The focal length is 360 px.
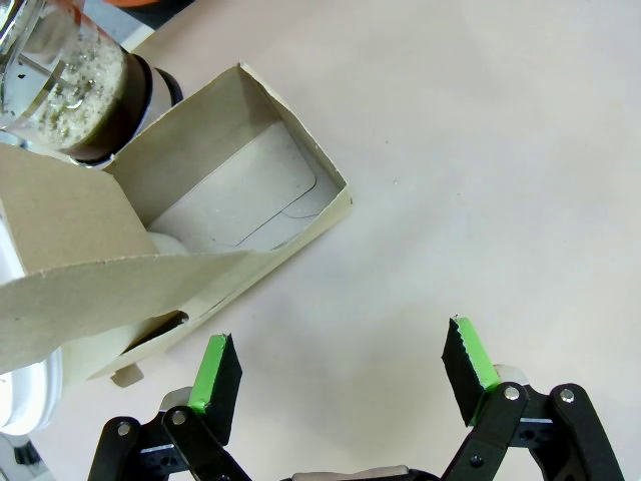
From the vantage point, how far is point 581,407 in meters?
0.075

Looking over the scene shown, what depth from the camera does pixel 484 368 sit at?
101mm

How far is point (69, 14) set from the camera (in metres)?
0.132

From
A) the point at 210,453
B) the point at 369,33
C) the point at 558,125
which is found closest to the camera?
the point at 210,453

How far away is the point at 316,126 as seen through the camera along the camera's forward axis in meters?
0.251

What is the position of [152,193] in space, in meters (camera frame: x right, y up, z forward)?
(-0.113, 0.035, 0.225)

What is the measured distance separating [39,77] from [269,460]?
29.2cm

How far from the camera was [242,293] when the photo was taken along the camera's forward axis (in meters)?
0.253

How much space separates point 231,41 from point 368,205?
0.597ft

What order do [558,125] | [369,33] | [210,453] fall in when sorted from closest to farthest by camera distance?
[210,453], [558,125], [369,33]

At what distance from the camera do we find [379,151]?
0.800 feet

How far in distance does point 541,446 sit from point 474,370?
0.111 ft

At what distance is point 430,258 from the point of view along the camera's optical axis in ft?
0.769

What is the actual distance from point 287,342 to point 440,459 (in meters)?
0.143

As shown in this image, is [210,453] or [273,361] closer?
[210,453]

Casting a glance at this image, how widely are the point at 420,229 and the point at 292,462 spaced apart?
0.194 metres

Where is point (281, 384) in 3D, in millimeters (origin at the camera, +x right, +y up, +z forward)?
(-27, -98, 244)

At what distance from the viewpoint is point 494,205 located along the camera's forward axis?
230mm

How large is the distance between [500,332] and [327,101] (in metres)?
0.205

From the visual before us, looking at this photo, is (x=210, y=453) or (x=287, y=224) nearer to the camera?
(x=210, y=453)

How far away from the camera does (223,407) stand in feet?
0.349

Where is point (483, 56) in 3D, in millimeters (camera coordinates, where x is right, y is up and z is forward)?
(127, 147, 236)

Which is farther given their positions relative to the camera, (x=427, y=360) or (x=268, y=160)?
(x=268, y=160)
